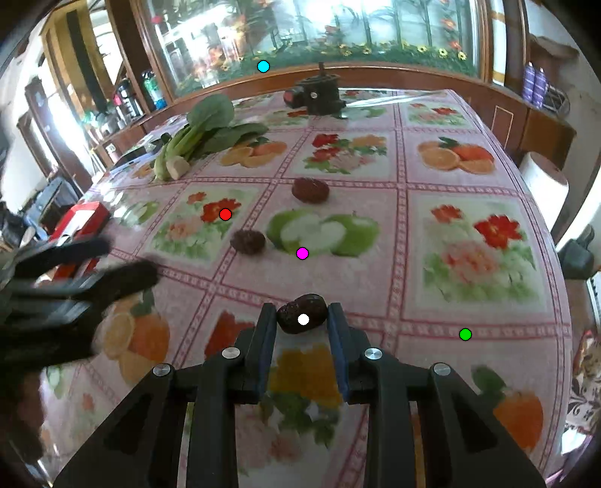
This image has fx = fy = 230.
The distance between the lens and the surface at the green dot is four inches.
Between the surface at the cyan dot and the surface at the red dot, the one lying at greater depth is the surface at the cyan dot.
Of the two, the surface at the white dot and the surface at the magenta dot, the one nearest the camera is the surface at the white dot.
